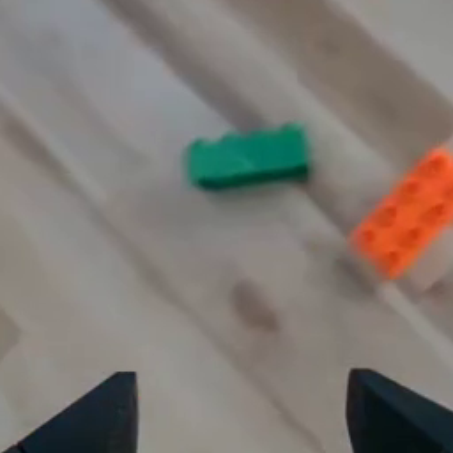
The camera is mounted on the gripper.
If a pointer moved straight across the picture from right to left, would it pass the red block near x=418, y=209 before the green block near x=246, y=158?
Yes.
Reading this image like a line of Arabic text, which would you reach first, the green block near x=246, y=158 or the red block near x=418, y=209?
The red block.
